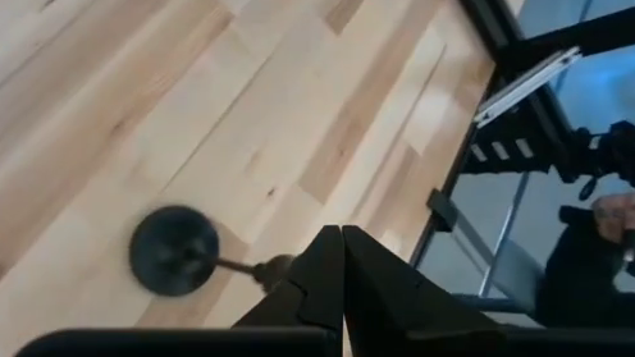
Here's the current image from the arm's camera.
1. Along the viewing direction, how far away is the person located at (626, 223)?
Relative to the camera, the person located at (626, 223) sits at a depth of 58.7 centimeters.
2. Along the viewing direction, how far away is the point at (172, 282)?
Relative to the camera, the point at (172, 282) sits at a depth of 30.1 centimeters.
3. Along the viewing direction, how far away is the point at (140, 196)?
Relative to the camera, the point at (140, 196) sits at a depth of 29.8 centimeters.
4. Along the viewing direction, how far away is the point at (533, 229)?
Relative to the camera, the point at (533, 229) sits at a depth of 230.0 centimeters.
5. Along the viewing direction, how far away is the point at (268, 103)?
Relative to the camera, the point at (268, 103) sits at a depth of 37.1 centimeters.
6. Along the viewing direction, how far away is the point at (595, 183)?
Relative to the camera, the point at (595, 183) sits at a depth of 73.6 centimeters.
